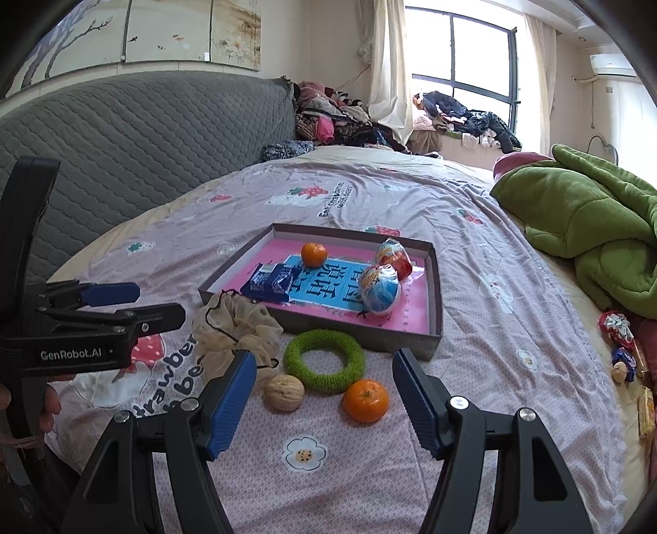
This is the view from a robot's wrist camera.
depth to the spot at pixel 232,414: 3.4 inches.
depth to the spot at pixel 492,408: 7.4 inches.
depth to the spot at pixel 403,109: 76.8 inches.
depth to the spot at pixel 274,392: 7.7 inches.
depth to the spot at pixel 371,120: 76.5 inches.
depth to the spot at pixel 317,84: 64.9 inches.
